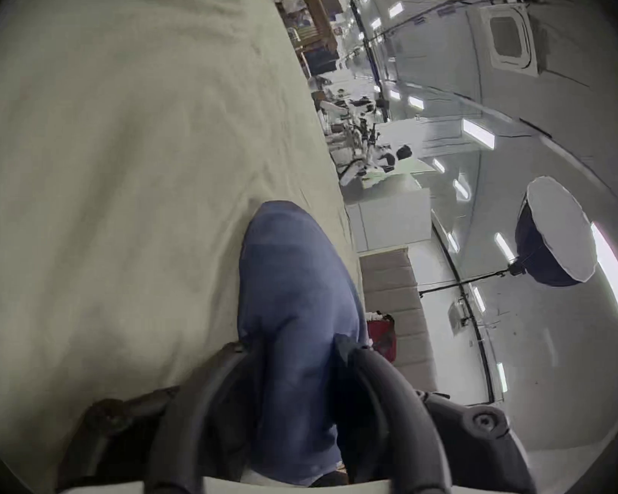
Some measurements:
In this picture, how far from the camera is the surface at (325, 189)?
roughly 60.3 cm
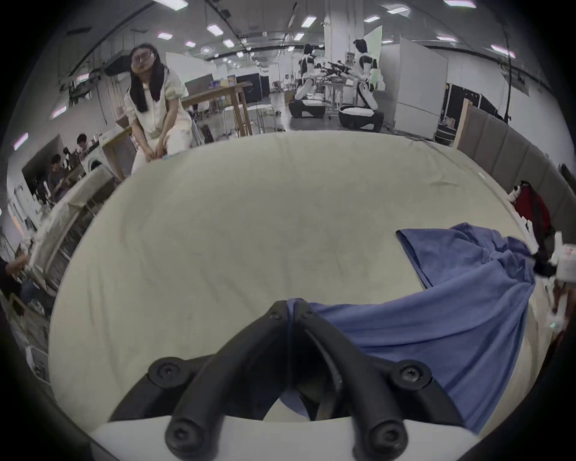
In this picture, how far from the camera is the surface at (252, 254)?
roughly 25.3 cm
